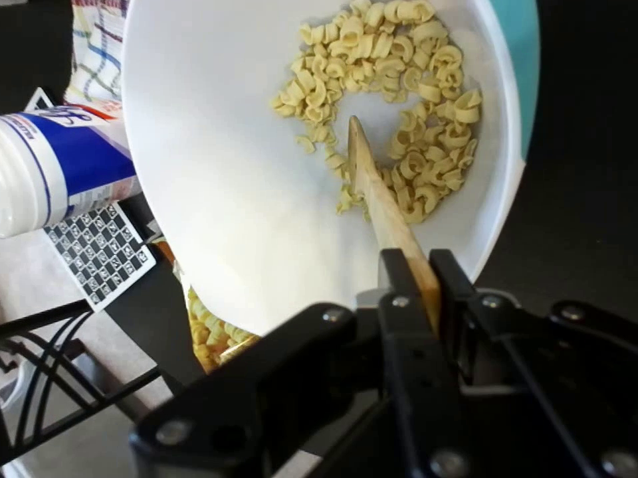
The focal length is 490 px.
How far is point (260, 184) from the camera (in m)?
0.429
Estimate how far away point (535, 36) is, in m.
0.205
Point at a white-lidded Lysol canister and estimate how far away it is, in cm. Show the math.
Pixel: (39, 163)
Edge pixels: (26, 112), (53, 223)
Size in pixels = sqrt((53 - 26)^2 + (223 - 112)^2) = 114 px
Actual size ≈ 10.2 cm
Depth = focal length * actual size / size in pixels = 490 * 10.2 / 114 = 43.8 cm
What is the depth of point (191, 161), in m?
0.398
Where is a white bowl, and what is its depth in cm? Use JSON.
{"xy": [275, 256], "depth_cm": 41.9}
